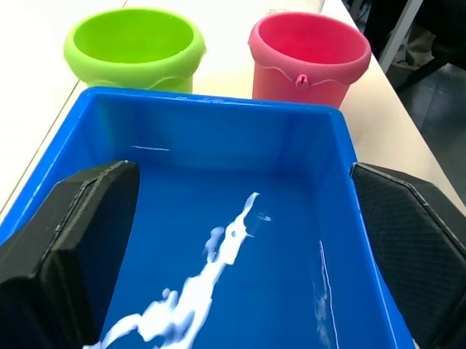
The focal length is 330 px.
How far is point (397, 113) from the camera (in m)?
0.39
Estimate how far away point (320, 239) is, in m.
0.24
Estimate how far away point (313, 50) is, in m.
0.37
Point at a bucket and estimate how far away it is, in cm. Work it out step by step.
Pixel: (298, 71)
Edges: (251, 52), (368, 65)
Size in the image = √((368 - 251)² + (65 - 52)²) = 118 px
Real size ≈ 10.9 cm
Distance = focal length · real size / size in the image = 330 · 10.9 / 118 = 30.5 cm
